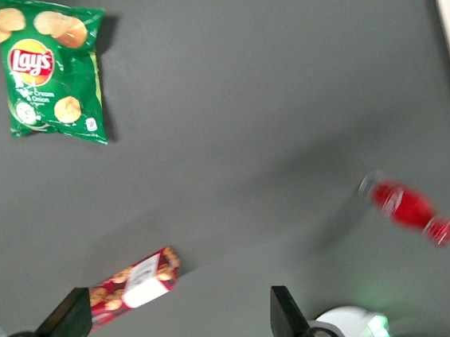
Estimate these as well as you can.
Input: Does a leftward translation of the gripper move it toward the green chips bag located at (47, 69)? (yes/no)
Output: Yes
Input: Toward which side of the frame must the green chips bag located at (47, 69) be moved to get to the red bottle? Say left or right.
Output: Right
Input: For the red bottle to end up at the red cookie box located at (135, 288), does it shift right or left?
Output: Left
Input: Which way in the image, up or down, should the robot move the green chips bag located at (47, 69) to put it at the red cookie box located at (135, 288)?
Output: Down
